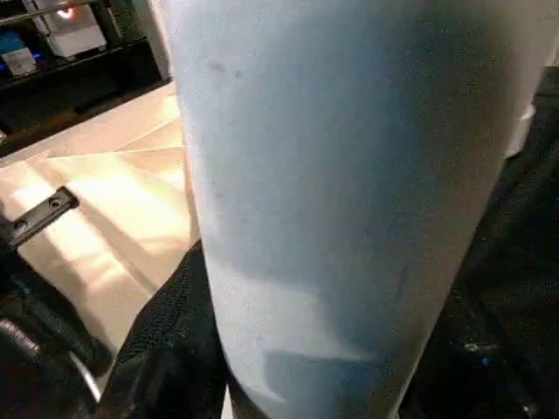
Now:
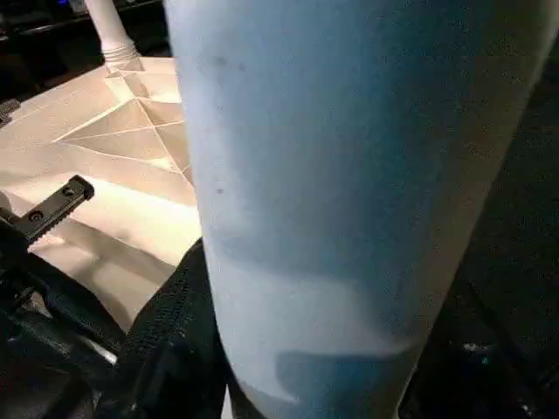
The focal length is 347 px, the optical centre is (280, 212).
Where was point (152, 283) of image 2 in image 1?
[146, 292]
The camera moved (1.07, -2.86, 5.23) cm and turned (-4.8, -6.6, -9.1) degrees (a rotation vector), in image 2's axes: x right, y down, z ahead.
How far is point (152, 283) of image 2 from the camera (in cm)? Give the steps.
Same point in image 1: (146, 292)
Lens distortion: small
With the camera's turn undone = (146, 292) rotated by (4.8, 6.6, 9.1) degrees = (183, 242)
Disparity in y = 242 - 283 = -41 px
Pixels from centre = 242 - 212 = 30 px
Depth = (focal length * move down - pixels from centre * move ahead) / disparity = (347 * (-2.86) - 30 * 5.23) / (-41) = (-992.42 - 156.9) / (-41) = -1149.32 / (-41) = 28.0 cm
